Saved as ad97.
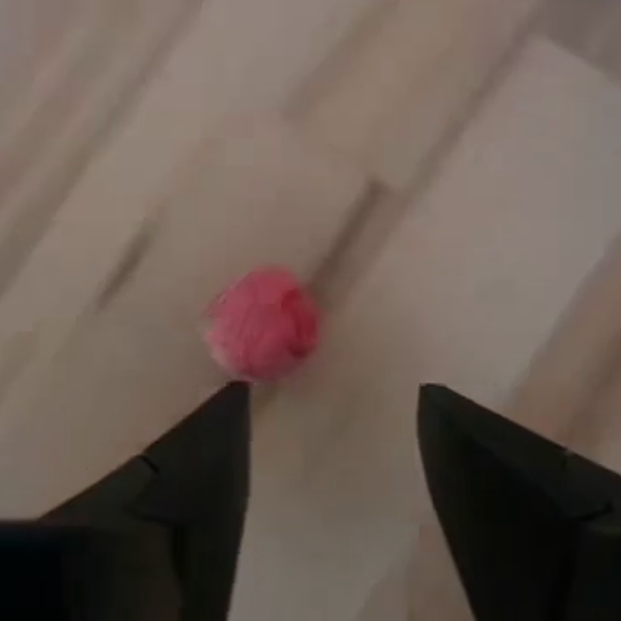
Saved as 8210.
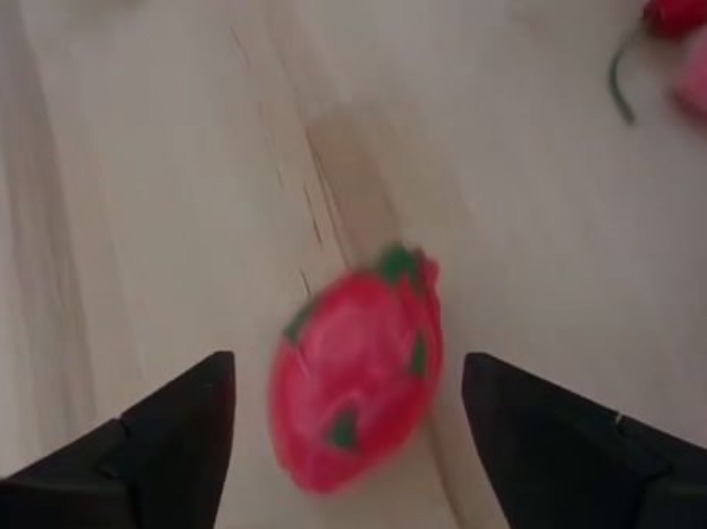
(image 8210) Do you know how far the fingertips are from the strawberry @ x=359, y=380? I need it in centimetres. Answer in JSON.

{"estimate_cm": 2.5}

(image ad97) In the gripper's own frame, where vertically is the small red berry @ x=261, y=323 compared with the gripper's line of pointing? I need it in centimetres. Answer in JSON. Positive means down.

{"down_cm": -1.1}

